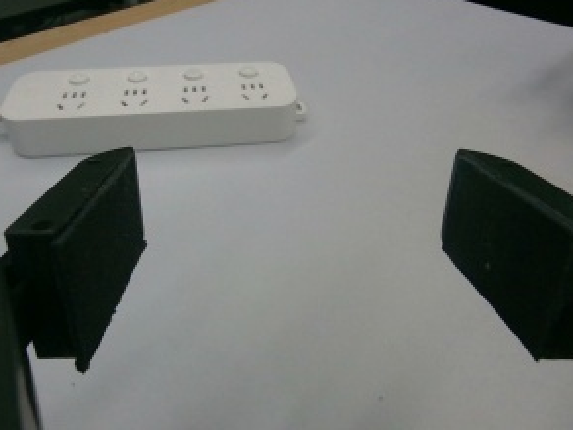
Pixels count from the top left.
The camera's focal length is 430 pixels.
Operator: If you measured the power strip at column 93, row 110 with a tape, what would you get along its longest side? Use cm.
Robot: 19.7 centimeters
Operator: How far from the camera would you say the power strip at column 93, row 110 is? Use cm.
Robot: 28.5 centimeters
